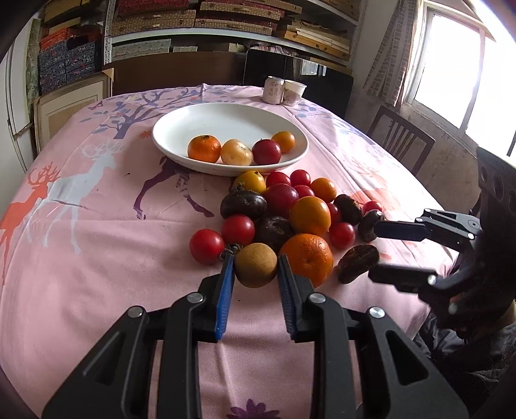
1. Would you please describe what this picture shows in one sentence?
Black robotic grippers reach over a table with a pink patterned tablecloth, where a pile of red, orange and dark fruit-like items sits in front of a white bowl holding a few more.
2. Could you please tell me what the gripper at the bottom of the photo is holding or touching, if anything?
A small round tan fruit
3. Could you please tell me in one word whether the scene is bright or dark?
Bright
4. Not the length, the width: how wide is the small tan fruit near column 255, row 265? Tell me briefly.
2.5 centimeters, roughly.
